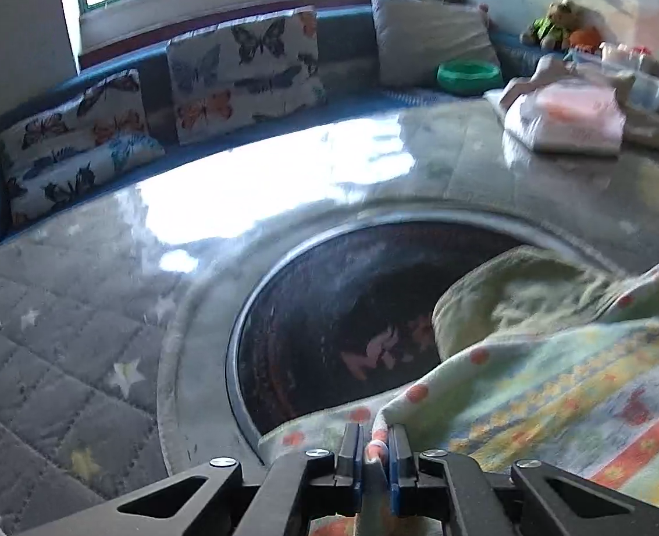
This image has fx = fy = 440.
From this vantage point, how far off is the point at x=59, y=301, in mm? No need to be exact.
306 millimeters.

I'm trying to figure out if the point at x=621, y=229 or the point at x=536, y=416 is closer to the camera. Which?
The point at x=536, y=416.

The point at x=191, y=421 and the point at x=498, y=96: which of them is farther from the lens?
The point at x=498, y=96.

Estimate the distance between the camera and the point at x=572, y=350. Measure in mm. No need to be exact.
186 millimeters.

